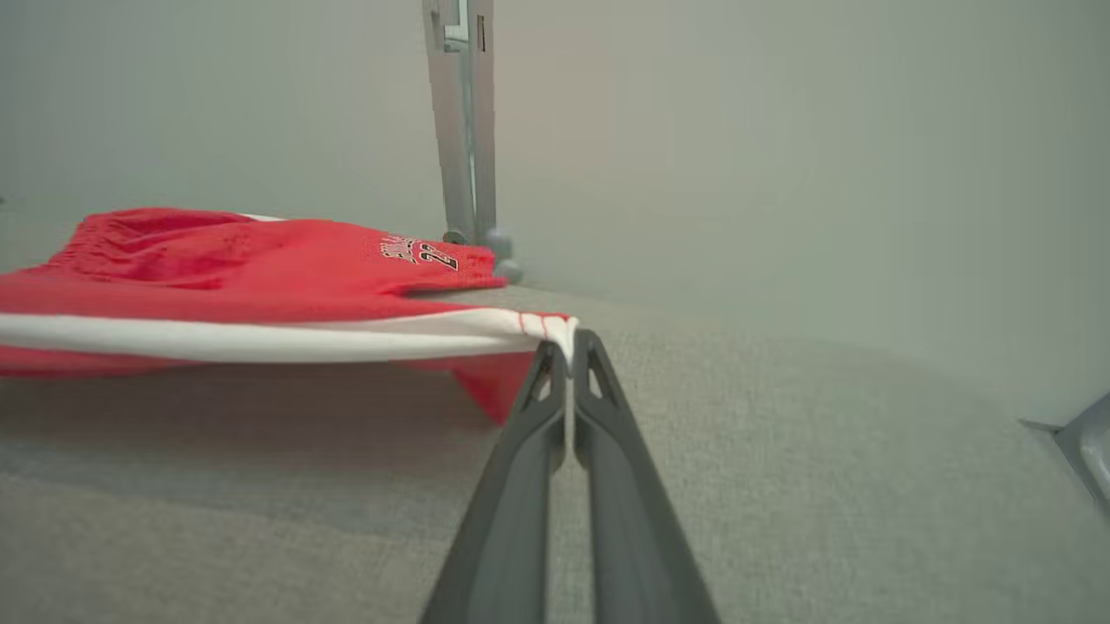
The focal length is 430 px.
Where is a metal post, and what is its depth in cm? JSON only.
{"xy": [465, 130], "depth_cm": 53.8}
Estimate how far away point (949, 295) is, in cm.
55.4
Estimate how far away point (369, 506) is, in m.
0.179
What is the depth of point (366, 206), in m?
0.624
